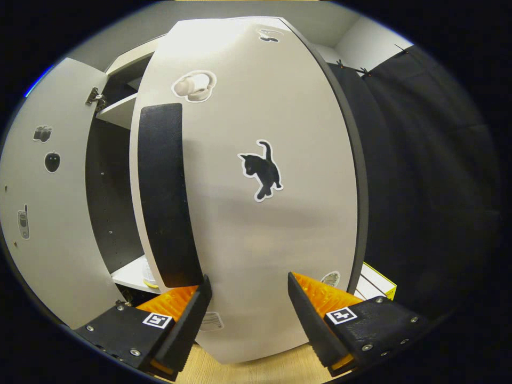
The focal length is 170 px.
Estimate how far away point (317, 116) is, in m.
0.153
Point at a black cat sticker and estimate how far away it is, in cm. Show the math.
Location: (258, 167)
Opposite edges: (244, 176), (276, 165)
Size in pixels = sqrt((276 - 244)^2 + (176 - 165)^2) = 34 px
Physical size: about 3.2 cm
Depth = focal length * physical size / size in pixels = 170 * 3.2 / 34 = 16.0 cm
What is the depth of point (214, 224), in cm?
14.8
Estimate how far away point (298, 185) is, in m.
0.156
